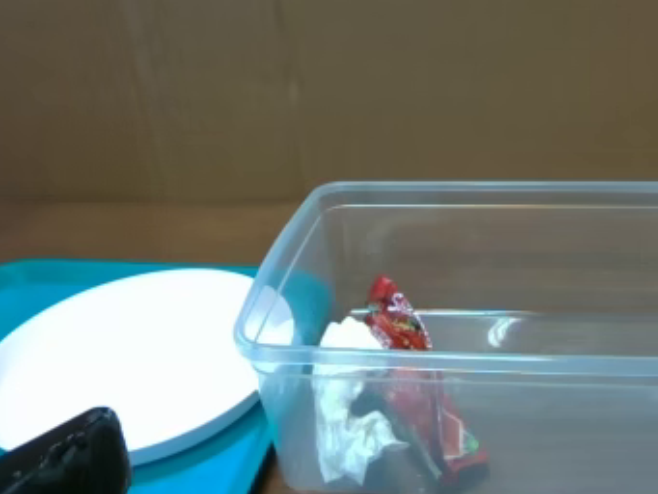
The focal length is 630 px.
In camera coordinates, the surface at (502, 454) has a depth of 28 cm.
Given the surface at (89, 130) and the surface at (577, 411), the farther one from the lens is the surface at (89, 130).
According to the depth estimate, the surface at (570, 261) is 41 cm from the camera.
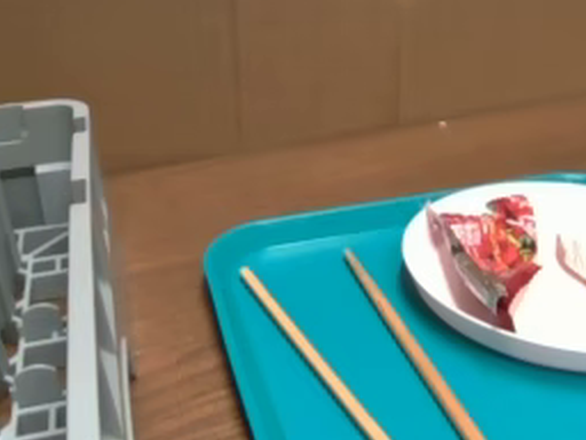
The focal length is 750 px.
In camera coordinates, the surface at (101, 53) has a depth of 56 cm.
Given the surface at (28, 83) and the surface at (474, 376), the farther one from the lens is the surface at (28, 83).
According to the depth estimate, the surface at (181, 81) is 59 cm from the camera.
